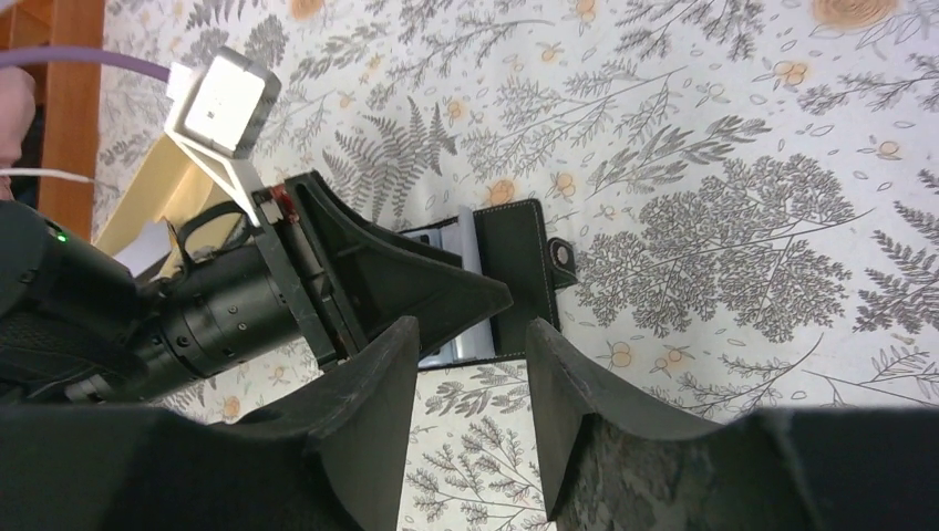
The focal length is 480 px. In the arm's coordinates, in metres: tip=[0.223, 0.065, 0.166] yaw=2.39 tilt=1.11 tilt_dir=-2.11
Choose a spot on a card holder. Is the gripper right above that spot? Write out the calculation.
Card holder: at (526, 260)
Going straight down, the gripper lands at: (577, 346)
Gap right in the picture ≈ -0.029 m
Gap up in the picture ≈ 0.055 m
Picture right, in the arm's axes = (cos(yaw), sin(yaw)) = (cos(2.39), sin(2.39)) = (-0.731, 0.683)
Picture up, in the arm's axes = (-sin(yaw), cos(yaw)) = (-0.683, -0.731)
Move = gap right × picture right + gap up × picture up = -0.029 × (-0.731, 0.683) + 0.055 × (-0.683, -0.731) = (-0.016, -0.060) m
New position = tip + move = (0.223, 0.065) + (-0.016, -0.060) = (0.207, 0.005) m
Distance to move = √((-0.016)² + (-0.060)²) = 0.062 m
Lined up (within 0.02 m)? 0.062 ≥ 0.02, so no
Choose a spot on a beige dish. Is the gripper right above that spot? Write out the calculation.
Beige dish: at (171, 193)
Going straight down, the gripper lands at: (577, 346)
Gap right in the picture ≈ -0.382 m
Gap up in the picture ≈ 0.151 m
Picture right, in the arm's axes = (cos(yaw), sin(yaw)) = (cos(2.39), sin(2.39)) = (-0.731, 0.683)
Picture up, in the arm's axes = (-sin(yaw), cos(yaw)) = (-0.683, -0.731)
Move = gap right × picture right + gap up × picture up = -0.382 × (-0.731, 0.683) + 0.151 × (-0.683, -0.731) = (0.176, -0.371) m
New position = tip + move = (0.223, 0.065) + (0.176, -0.371) = (0.399, -0.306) m
Distance to move = √(0.176² + (-0.371)²) = 0.411 m
Lined up (within 0.02 m)? 0.411 ≥ 0.02, so no
